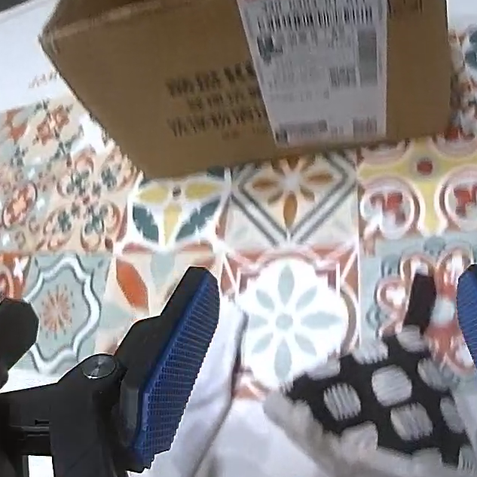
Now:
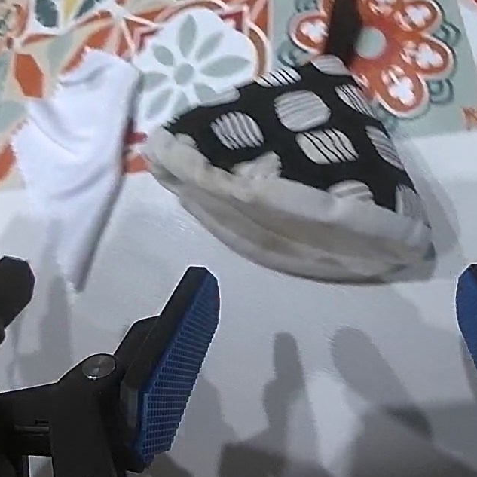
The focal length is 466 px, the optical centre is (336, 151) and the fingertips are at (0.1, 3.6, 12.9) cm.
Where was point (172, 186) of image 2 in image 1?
[283, 426]
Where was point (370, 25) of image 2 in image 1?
[442, 294]
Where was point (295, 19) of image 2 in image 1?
[381, 284]
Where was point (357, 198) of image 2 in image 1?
[431, 460]
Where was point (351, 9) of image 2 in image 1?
[429, 284]
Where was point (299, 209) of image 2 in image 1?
[390, 470]
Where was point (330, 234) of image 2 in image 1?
out of view
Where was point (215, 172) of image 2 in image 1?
[329, 437]
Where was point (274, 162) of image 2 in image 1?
[373, 432]
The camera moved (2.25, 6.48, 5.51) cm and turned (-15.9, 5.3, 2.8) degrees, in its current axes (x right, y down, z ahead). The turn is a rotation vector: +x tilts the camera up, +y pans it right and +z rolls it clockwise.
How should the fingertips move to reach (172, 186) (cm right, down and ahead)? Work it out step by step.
Same point in image 1: (283, 426)
Lens distortion: too large to triangulate
Depth by eye ~ 17.2 cm
Right of the camera ~ -6.3 cm
Down from the camera ~ 1.4 cm
From the fingertips = (right, down, depth) - fingertips = (-6.3, 1.4, 17.2) - (0.1, 3.6, 12.9) = (-6.4, -2.2, 4.3) cm
Between the fingers? no
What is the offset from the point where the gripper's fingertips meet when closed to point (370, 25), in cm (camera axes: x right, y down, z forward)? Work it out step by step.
Same point in image 1: (442, 294)
Lens distortion: too large to triangulate
Depth by eye ~ 21.1 cm
Right of the camera ~ 1.6 cm
Down from the camera ~ -5.9 cm
From the fingertips = (right, down, depth) - fingertips = (1.6, -5.9, 21.1) - (0.1, 3.6, 12.9) = (1.5, -9.5, 8.2) cm
Between the fingers? no
